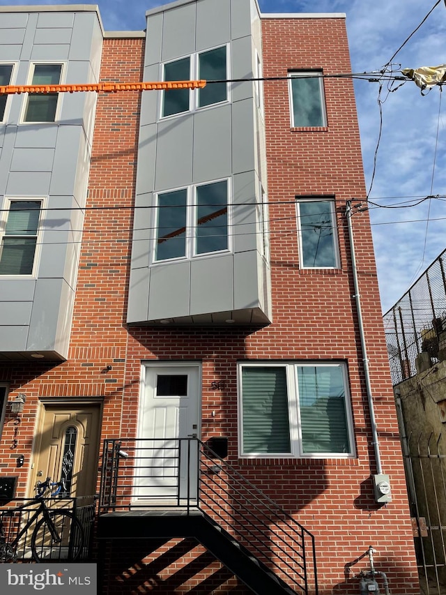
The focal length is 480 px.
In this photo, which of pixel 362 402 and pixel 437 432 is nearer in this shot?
pixel 362 402

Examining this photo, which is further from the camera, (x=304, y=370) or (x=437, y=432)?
(x=437, y=432)

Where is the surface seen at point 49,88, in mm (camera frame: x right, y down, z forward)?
(-2948, -3547, 8227)

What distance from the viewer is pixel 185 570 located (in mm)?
7148

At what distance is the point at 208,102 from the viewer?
959 centimetres

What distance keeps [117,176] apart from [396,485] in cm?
745

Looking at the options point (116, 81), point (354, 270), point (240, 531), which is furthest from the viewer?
point (116, 81)

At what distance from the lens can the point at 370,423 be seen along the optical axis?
7.77 metres

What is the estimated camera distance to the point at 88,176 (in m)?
9.61

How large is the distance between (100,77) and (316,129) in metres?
4.79

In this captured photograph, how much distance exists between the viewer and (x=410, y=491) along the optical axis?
36.6 feet

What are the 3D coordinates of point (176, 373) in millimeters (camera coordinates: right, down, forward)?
(-796, 1305, 8305)

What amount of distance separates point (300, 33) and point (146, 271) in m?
6.58

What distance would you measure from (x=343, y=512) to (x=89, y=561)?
3733 millimetres

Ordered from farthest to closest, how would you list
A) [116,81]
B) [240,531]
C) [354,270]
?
[116,81], [354,270], [240,531]

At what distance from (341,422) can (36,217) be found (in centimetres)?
634

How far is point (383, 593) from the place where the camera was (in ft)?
22.6

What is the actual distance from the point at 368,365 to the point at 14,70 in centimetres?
898

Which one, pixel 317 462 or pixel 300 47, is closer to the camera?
pixel 317 462

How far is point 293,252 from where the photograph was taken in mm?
8906

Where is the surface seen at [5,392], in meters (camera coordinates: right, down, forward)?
(-3.66, 1.59, 8.13)

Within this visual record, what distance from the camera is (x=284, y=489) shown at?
7.45 meters

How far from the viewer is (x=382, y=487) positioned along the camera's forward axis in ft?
23.9
